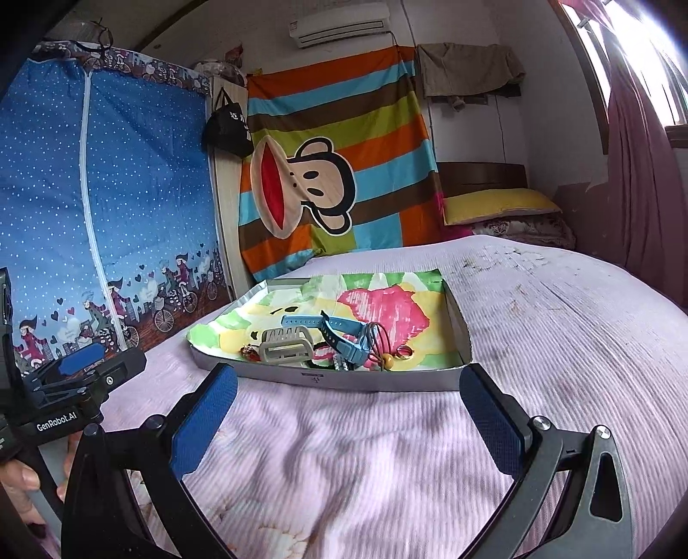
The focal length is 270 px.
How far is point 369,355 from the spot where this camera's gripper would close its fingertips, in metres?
0.156

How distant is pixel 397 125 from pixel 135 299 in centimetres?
171.6

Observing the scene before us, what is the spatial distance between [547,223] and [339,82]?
1.598m

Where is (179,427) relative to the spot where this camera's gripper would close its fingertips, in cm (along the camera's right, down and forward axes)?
(-5.2, 0.6, -6.8)

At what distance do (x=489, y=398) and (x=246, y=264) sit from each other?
1.643 metres

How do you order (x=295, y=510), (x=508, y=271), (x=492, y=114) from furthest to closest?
(x=492, y=114) → (x=508, y=271) → (x=295, y=510)

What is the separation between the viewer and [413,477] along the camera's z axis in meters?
0.158

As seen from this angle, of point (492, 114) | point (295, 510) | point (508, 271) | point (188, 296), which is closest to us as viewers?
point (295, 510)

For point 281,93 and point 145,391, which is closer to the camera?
point 145,391

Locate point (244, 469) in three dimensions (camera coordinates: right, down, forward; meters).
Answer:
(-0.083, 0.149, 0.171)

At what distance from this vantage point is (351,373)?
9.78 inches

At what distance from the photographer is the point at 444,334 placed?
333 mm

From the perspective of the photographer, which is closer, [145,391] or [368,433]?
[368,433]

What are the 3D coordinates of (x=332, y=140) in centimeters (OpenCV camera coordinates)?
(-8.9, -99.6, 156.5)

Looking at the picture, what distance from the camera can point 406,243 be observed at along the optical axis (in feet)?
4.844

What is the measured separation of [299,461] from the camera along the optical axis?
0.180 m

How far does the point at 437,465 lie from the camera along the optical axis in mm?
163

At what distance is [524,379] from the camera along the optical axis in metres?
0.208

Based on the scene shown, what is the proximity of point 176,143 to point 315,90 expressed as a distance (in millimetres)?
1081

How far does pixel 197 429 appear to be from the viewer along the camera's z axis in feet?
0.230

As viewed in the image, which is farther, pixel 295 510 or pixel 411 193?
pixel 411 193

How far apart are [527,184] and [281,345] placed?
6.302 ft

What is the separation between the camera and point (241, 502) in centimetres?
13.5

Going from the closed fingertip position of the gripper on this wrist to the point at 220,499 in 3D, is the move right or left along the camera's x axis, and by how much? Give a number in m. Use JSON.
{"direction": "left", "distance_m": 0.095}

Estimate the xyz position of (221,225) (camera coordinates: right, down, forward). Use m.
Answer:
(-0.700, -0.366, 1.347)

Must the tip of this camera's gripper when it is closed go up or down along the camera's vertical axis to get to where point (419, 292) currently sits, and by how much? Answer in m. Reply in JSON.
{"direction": "up", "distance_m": 0.032}

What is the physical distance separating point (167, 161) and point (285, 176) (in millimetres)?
762
